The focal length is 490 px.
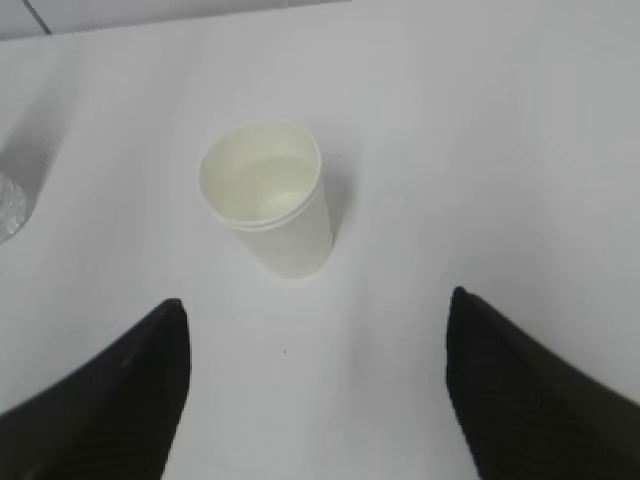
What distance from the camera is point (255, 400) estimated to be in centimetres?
30.2

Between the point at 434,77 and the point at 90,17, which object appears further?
the point at 90,17

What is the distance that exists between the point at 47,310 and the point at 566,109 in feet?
1.352

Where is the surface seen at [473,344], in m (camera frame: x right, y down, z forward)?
(0.032, 0.026, 0.104)

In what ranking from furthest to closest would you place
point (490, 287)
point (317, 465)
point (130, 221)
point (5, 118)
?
point (5, 118) → point (130, 221) → point (490, 287) → point (317, 465)

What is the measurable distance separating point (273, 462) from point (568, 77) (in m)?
0.343

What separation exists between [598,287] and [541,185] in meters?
0.078

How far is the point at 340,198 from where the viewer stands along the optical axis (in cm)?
36.8

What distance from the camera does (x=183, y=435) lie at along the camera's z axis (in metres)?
0.300

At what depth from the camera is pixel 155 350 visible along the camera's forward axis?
98 mm

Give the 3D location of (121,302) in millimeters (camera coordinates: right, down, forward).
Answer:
(-146, 59, 359)

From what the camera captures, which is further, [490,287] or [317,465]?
[490,287]

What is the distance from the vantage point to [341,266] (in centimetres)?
33.9

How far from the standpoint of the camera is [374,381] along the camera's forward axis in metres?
0.294

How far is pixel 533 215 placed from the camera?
0.327 metres

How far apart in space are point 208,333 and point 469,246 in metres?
0.184

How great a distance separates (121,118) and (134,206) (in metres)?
0.108

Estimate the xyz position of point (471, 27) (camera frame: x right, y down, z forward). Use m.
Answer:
(0.130, -0.169, 0.430)

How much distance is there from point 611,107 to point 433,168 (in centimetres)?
13.3

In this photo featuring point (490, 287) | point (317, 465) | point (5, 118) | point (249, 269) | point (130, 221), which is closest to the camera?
point (317, 465)

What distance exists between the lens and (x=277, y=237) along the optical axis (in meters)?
0.278

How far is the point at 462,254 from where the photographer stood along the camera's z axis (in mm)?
324

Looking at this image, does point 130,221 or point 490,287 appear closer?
point 490,287
